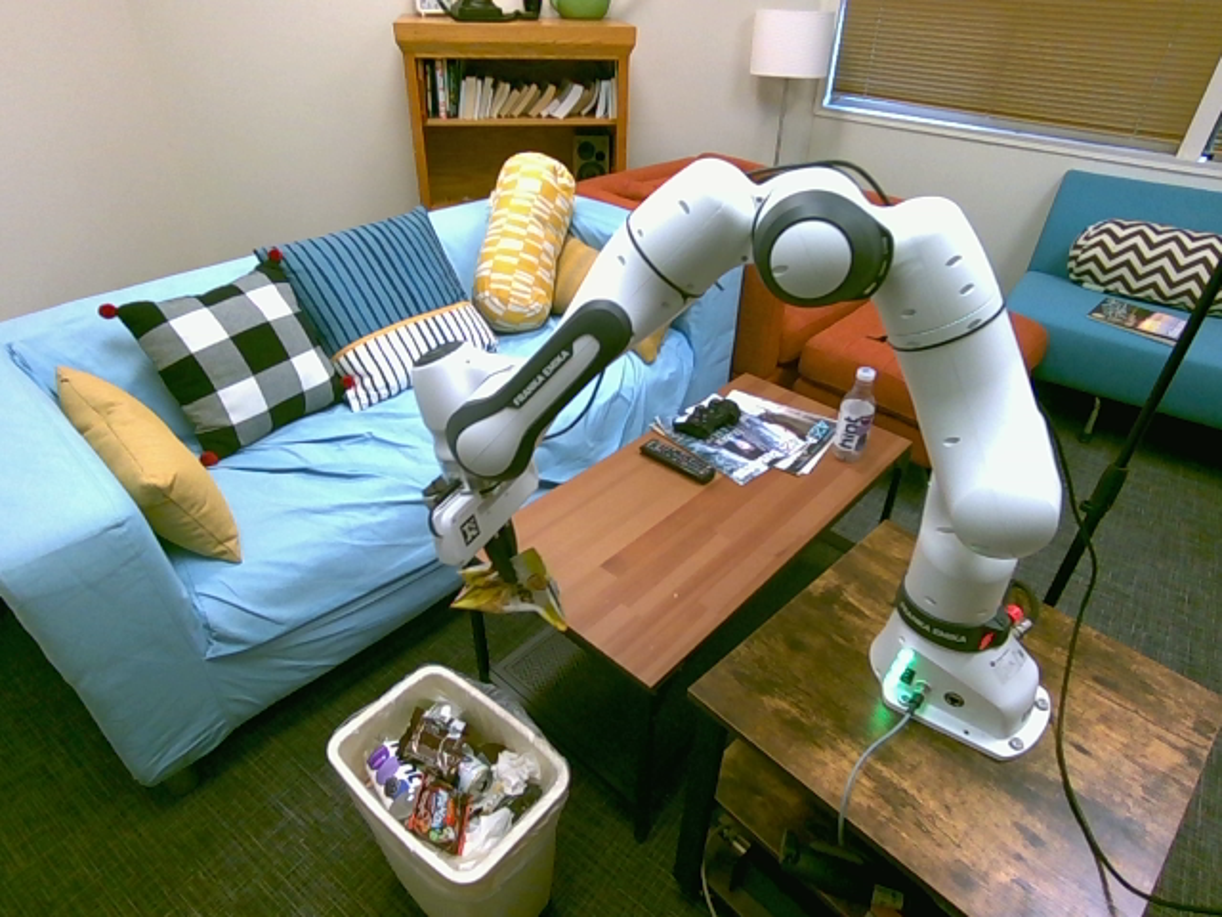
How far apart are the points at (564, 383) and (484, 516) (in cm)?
27.7
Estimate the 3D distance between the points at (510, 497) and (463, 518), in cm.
10.1
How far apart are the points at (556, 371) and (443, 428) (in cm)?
20.9
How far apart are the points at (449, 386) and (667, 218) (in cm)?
33.2
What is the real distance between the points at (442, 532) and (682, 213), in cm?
48.1
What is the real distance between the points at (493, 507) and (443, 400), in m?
0.173
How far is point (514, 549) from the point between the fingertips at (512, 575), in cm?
4.4
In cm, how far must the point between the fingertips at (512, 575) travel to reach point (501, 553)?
5.9
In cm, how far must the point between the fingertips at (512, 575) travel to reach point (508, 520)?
8.8
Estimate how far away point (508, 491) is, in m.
1.039
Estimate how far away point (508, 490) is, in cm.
103.9
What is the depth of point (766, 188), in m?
0.738
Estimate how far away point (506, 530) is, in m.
1.051
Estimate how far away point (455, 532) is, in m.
0.946
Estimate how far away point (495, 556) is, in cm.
105.4
